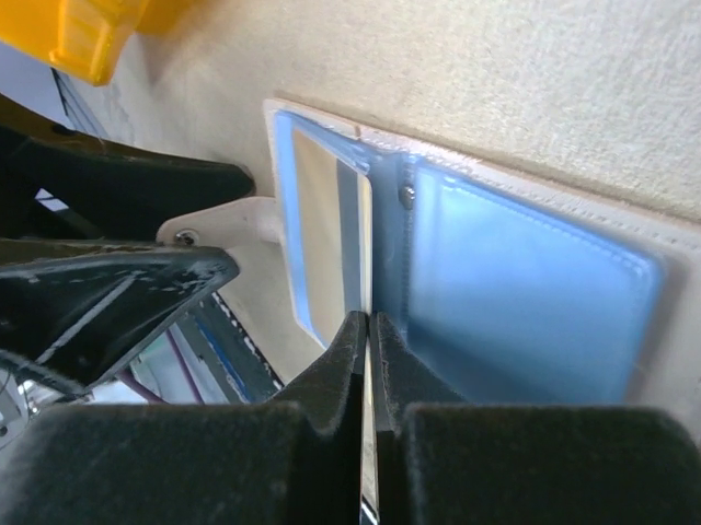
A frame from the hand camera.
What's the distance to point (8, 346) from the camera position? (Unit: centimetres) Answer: About 17.3 cm.
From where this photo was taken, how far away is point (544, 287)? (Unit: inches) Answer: About 4.1 in.
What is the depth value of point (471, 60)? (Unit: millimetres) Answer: About 103 mm.
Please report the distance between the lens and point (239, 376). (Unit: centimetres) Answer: About 35.6 cm.
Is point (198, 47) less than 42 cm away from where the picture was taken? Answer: Yes.
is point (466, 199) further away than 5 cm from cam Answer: Yes.
